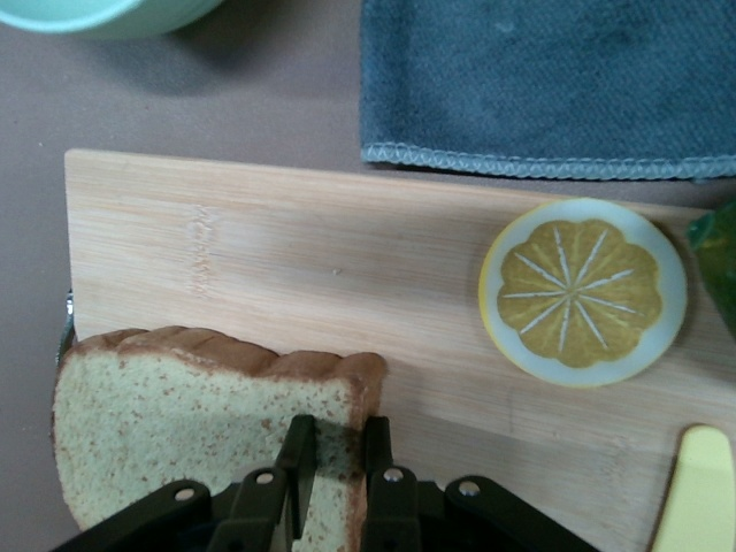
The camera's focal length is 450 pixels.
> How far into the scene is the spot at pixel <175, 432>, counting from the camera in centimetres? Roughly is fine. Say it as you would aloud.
seventeen centimetres
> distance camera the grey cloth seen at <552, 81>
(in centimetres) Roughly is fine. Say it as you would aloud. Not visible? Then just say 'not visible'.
fourteen centimetres
